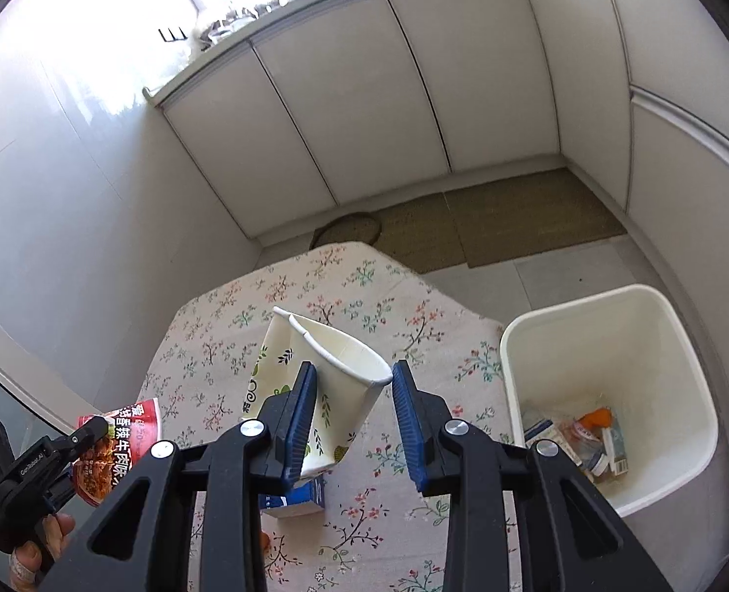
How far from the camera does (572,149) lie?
0.70 meters

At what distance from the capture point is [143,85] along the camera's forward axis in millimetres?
645

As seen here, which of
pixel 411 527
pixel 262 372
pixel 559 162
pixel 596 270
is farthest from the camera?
pixel 559 162

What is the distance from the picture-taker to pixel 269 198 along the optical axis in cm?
101.7

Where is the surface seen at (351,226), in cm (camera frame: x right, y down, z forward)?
(-4.4, -24.5, 105.7)

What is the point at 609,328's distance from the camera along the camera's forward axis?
273mm

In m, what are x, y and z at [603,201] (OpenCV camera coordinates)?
(0.726, -0.284, 0.673)

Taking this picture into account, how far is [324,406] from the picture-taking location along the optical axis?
0.12 meters

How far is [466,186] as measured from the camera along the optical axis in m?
0.96

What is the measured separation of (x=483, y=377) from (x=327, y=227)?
951mm

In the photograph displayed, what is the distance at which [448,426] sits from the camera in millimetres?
76

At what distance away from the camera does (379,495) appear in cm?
22.8

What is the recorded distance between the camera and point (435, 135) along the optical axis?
2.694 feet

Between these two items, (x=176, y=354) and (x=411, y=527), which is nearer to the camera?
(x=411, y=527)

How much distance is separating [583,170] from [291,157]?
935mm

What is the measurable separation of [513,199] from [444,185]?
0.24 metres

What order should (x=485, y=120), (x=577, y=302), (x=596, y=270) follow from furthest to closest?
(x=485, y=120) → (x=596, y=270) → (x=577, y=302)

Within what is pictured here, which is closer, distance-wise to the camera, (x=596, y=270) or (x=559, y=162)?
(x=596, y=270)

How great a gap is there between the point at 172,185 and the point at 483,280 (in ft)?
3.21

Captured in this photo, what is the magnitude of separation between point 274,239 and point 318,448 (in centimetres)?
115.6

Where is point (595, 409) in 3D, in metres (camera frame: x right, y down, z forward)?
(0.376, 0.182, 0.359)

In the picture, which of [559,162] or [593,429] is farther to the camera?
[559,162]

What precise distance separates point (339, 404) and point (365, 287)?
0.30m
